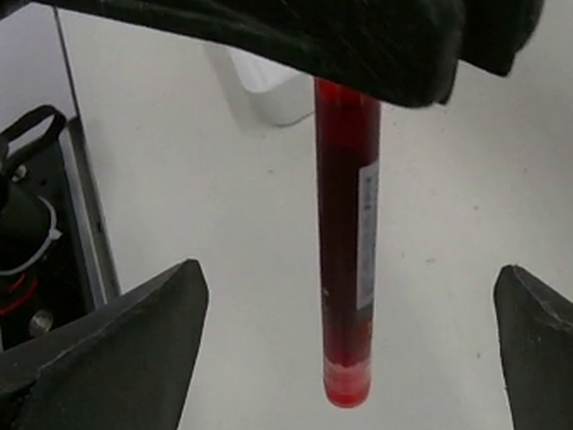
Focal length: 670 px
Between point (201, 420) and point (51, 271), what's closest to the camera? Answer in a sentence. The nearer one is point (201, 420).
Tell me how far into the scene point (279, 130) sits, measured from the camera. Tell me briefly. Depth: 50.6 cm.
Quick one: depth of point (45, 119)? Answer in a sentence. It's roughly 61.4 cm from the lens.
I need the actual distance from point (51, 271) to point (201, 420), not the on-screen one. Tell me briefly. About 17.4 cm apart.
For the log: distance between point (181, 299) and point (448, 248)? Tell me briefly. ~29.5 cm
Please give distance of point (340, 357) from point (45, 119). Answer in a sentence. They're about 55.2 cm apart.
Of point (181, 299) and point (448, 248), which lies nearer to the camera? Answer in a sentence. It's point (181, 299).
